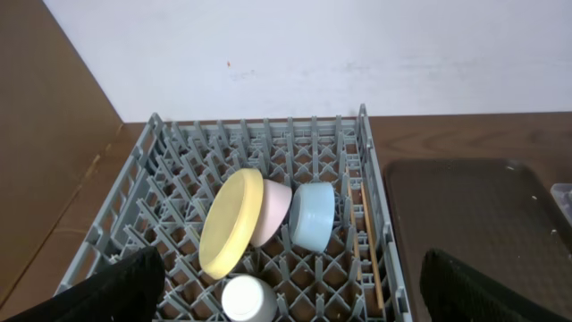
How far must the arm move sideways so the gripper is aligned with the yellow plate @ x=237, y=204? No need to be exact. Write numbers in words.
Three inches left.
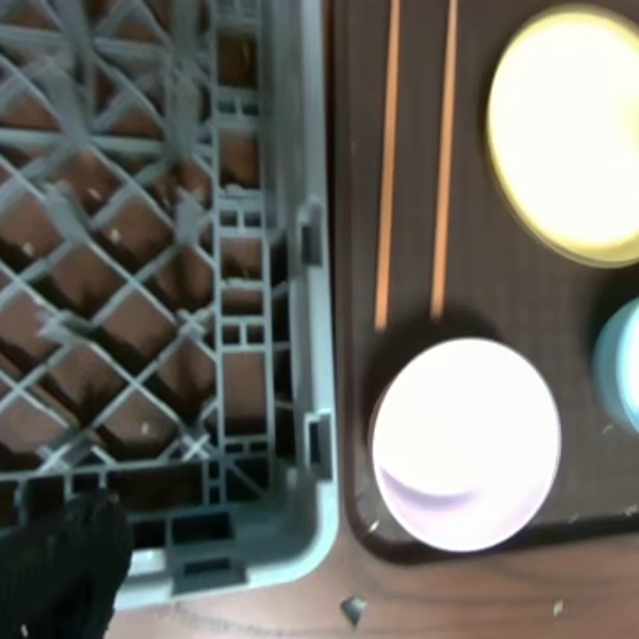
How far must the arm move sideways so the gripper is aligned with the dark brown serving tray @ x=531, y=300? No need to be exact. Write numbers in words.
Four inches right.
